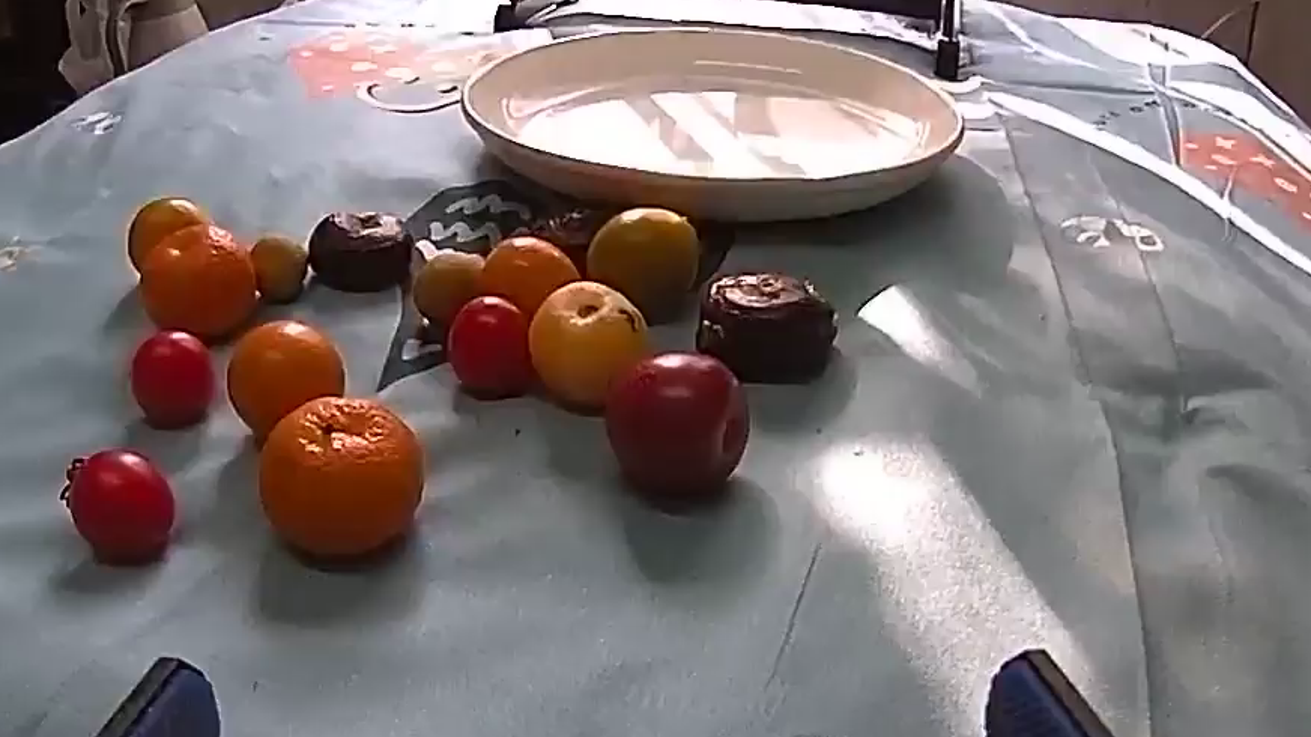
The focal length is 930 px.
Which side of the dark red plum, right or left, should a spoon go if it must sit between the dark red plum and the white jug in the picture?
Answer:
left
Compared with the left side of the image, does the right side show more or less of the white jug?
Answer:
less
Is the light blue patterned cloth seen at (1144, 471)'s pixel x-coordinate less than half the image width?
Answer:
no
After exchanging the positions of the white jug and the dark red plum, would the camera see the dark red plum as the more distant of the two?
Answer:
yes
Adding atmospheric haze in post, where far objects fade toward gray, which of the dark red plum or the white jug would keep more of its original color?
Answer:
the dark red plum
